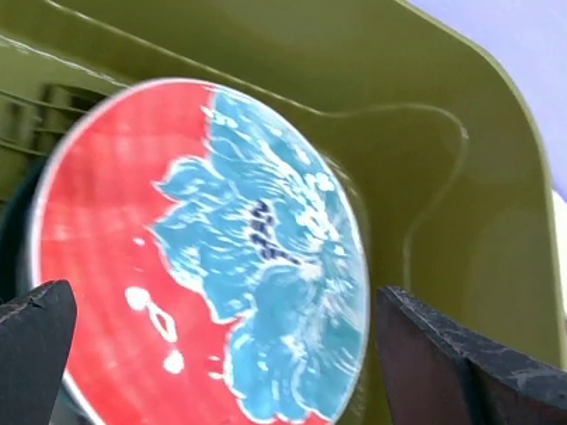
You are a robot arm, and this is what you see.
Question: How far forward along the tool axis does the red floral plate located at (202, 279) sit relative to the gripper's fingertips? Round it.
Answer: Moving straight along its axis, the tool tip reaches the level of the red floral plate located at (202, 279) after 8 centimetres.

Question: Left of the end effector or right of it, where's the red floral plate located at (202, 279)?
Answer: In this image, the red floral plate located at (202, 279) sits on the gripper's left.

